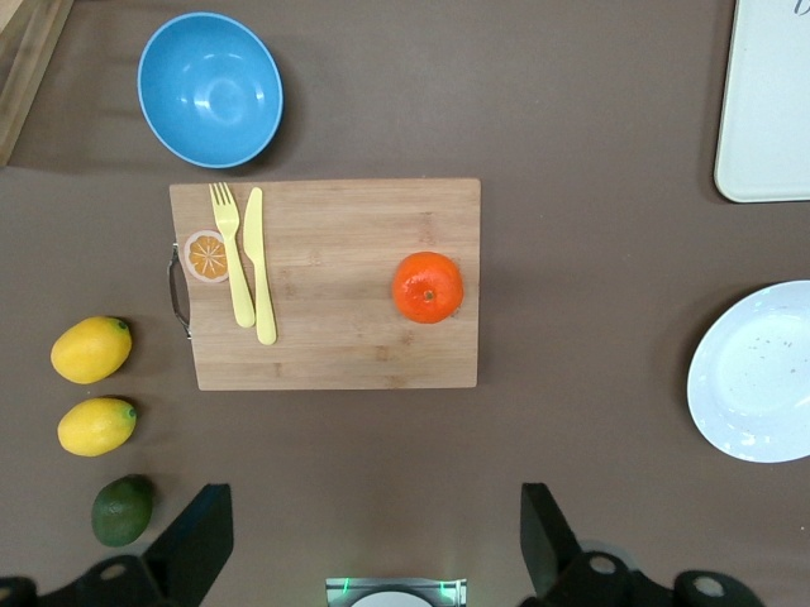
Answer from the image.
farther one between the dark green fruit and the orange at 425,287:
dark green fruit
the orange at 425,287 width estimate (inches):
2.8
